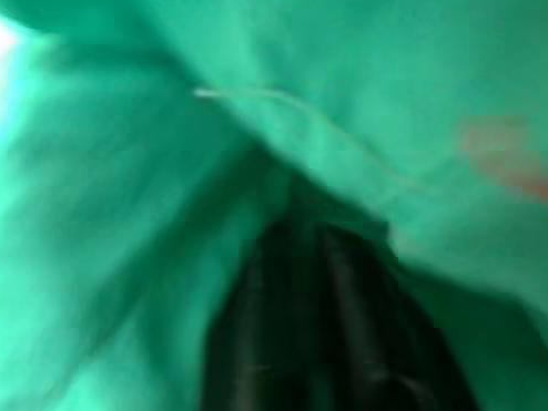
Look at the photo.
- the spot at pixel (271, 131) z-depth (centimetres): 8.2
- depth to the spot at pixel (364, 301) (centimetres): 7.1
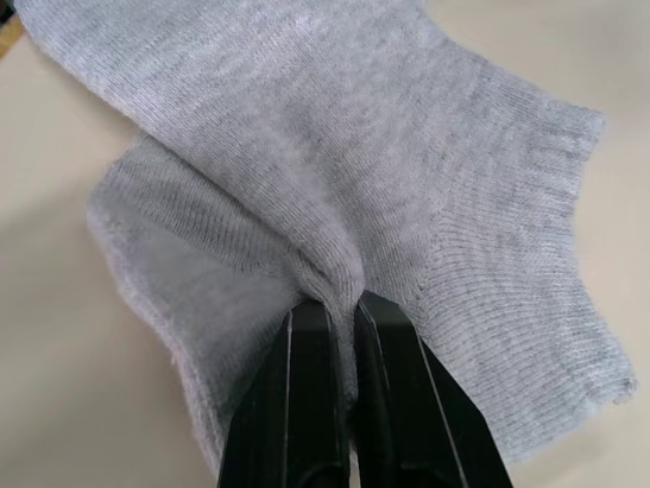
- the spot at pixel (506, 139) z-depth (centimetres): 11.9
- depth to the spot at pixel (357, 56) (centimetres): 11.1
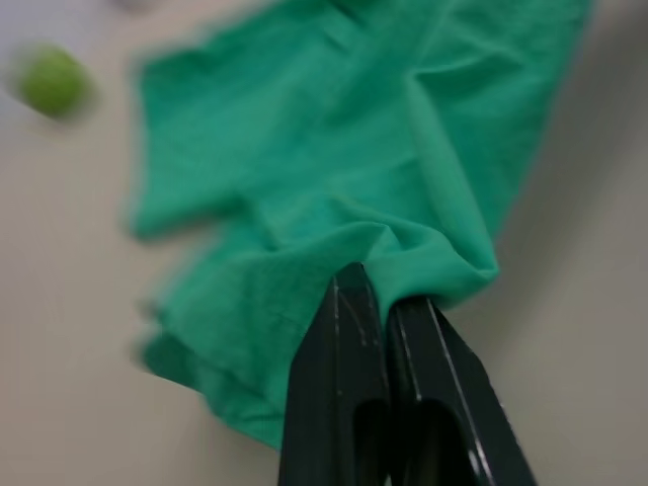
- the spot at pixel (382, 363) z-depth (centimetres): 6.1
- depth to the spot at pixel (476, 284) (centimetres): 8.2
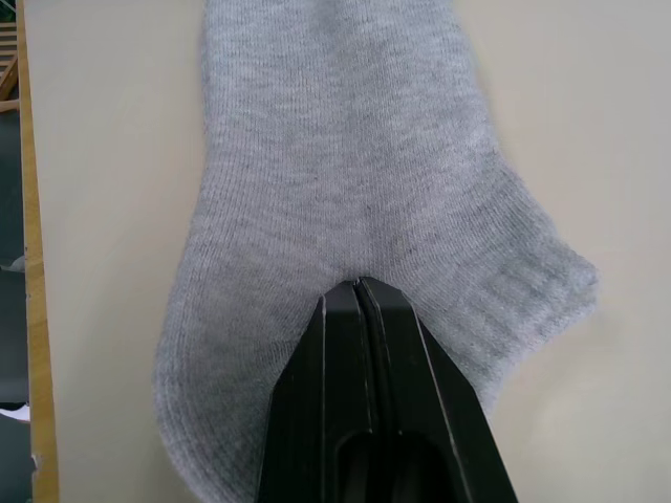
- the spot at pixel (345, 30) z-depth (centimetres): 11.8
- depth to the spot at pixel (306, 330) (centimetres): 7.0
